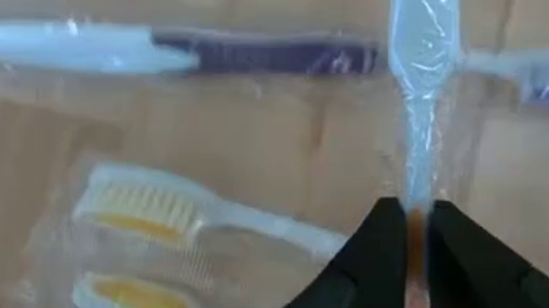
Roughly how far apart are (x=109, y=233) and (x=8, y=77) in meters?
0.050

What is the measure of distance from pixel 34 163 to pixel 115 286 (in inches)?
1.56

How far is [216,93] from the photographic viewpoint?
0.476ft

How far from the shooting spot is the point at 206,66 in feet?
0.476

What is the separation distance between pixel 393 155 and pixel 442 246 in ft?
0.196

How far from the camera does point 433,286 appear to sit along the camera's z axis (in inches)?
3.50

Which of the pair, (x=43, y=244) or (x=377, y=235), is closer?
(x=377, y=235)

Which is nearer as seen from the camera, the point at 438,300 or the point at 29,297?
the point at 438,300

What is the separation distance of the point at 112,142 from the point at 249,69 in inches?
1.65

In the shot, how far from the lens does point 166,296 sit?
0.488 feet

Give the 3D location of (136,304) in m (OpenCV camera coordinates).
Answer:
(-0.036, 0.040, 0.150)

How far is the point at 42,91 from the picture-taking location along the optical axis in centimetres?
15.1

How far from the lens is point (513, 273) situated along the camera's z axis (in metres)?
0.068

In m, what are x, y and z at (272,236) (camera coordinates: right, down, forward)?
(0.000, 0.023, 0.145)

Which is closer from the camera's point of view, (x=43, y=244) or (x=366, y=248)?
(x=366, y=248)

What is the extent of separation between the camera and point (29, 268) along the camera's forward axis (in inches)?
6.04

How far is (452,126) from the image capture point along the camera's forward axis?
0.137 metres
